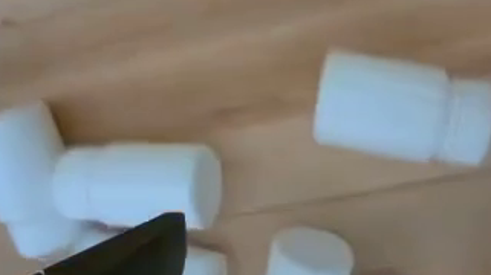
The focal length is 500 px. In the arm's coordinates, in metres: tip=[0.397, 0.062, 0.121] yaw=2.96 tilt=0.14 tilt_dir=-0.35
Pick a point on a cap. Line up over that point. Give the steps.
Cap: at (311, 257)
Spot straight below the gripper: (383, 114)
Gap right in the image ≈ -0.030 m
Gap up in the image ≈ -0.070 m
Image right, in the arm's axes = (cos(yaw), sin(yaw)) = (cos(2.96), sin(2.96)) = (-0.984, 0.181)
Image up, in the arm's axes = (-sin(yaw), cos(yaw)) = (-0.181, -0.984)
Move = gap right × image right + gap up × image up = -0.030 × (-0.984, 0.181) + (-0.070) × (-0.181, -0.984) = (0.042, 0.063) m
Goal = tip + move = (0.397, 0.062) + (0.042, 0.063) = (0.439, 0.125) m
Distance to move = √(0.042² + 0.063²) = 0.076 m
Lined up to begin with (within 0.02 m)? 0.076 ≥ 0.02, so no
